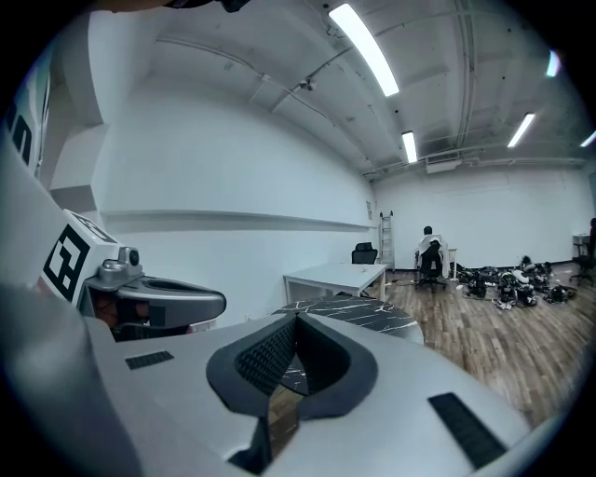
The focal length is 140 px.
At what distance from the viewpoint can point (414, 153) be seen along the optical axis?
2.102 m

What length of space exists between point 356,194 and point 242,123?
9.123ft

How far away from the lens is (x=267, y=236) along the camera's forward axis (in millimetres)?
1605

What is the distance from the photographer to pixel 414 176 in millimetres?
3260

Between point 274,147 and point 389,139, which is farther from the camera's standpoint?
point 389,139

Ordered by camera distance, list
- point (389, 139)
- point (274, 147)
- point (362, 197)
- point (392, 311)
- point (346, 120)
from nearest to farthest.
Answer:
point (392, 311) → point (274, 147) → point (346, 120) → point (389, 139) → point (362, 197)

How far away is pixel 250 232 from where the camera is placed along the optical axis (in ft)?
4.775

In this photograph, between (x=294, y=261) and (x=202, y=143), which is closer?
(x=202, y=143)

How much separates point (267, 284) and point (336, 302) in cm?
90.9

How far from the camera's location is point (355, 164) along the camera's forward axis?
323.9cm

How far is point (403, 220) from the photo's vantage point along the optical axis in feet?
11.787

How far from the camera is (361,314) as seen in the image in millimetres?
695

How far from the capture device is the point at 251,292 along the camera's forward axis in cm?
142.6

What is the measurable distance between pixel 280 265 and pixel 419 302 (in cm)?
232.9

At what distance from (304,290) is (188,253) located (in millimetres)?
1483

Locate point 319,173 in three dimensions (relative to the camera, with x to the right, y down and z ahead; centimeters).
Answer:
(35.6, -114.8, 223.5)

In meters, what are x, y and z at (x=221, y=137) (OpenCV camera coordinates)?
(-0.797, -1.067, 1.138)
